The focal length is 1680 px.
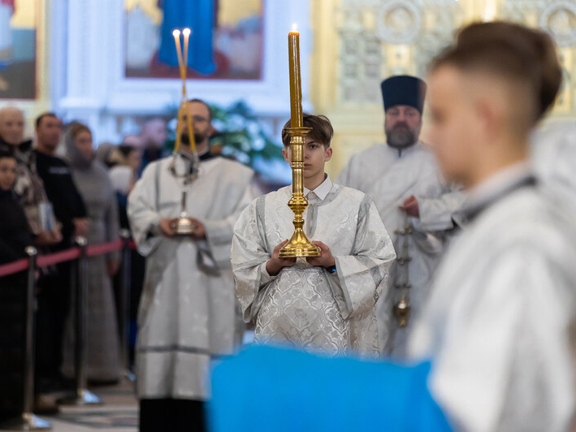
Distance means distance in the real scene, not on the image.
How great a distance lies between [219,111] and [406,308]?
29.4ft

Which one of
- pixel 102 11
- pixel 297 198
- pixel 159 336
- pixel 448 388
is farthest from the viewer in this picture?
pixel 102 11

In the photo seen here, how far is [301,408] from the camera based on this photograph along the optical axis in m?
2.77

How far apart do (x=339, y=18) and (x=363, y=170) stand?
1110 cm

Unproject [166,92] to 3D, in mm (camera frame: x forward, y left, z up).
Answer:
(20825, 1501, 1536)

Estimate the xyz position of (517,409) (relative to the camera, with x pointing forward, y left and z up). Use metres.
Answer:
(2.48, -0.34, -0.29)

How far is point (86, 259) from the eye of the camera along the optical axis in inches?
481

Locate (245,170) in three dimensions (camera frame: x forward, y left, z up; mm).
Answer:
(10512, 264, 287)

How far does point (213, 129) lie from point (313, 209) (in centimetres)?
427

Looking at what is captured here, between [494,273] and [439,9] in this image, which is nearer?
[494,273]

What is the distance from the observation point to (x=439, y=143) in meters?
2.75

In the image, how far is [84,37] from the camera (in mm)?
20651

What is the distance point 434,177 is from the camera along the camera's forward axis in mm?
9682

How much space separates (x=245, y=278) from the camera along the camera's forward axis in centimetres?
625

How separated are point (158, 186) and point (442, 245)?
1.82m

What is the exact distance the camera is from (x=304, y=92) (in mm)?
20876

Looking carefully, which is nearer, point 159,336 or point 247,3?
point 159,336

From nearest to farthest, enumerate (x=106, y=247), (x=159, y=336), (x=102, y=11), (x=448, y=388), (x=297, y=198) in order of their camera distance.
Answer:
(x=448, y=388), (x=297, y=198), (x=159, y=336), (x=106, y=247), (x=102, y=11)

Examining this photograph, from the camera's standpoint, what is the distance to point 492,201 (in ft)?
8.78

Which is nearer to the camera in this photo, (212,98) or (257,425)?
(257,425)

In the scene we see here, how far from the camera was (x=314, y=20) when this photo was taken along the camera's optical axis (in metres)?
20.9

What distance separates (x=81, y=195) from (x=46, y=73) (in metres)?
7.93

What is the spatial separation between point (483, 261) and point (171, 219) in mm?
7278
